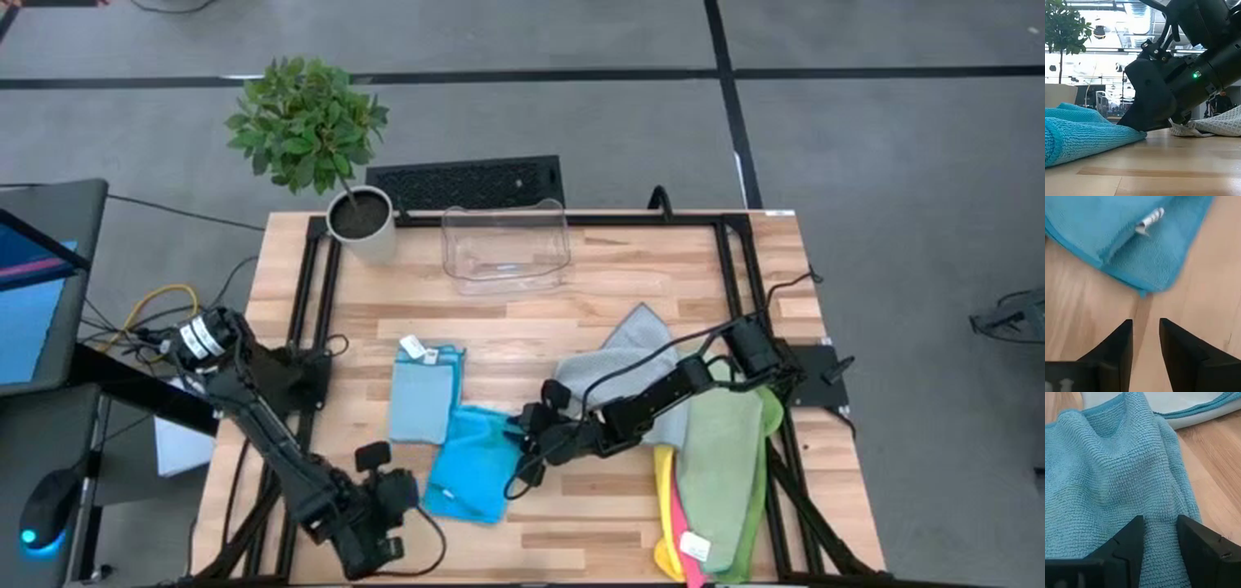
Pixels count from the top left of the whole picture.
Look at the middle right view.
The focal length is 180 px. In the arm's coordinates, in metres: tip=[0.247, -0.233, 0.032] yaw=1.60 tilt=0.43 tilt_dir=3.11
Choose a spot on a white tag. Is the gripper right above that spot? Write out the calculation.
White tag: at (1150, 219)
Spot straight below the gripper: (1139, 322)
Error right in the picture: about 0.007 m
Error up in the picture: about 0.081 m
Picture right, in the arm's axes = (cos(yaw), sin(yaw)) = (cos(1.60), sin(1.60)) = (-0.029, 1.000)
Picture up, in the arm's axes = (-sin(yaw), cos(yaw)) = (-1.000, -0.029)
Move = error right * picture right + error up * picture up = 0.007 * (-0.029, 1.000) + 0.081 * (-1.000, -0.029) = (-0.081, 0.005) m
Goal = tip + move = (0.247, -0.233) + (-0.081, 0.005) = (0.166, -0.228) m
Length of the move = sqrt((-0.081)^2 + 0.005^2) = 0.081 m
Lined up (within 0.02 m)? 0.081 >= 0.02, so no
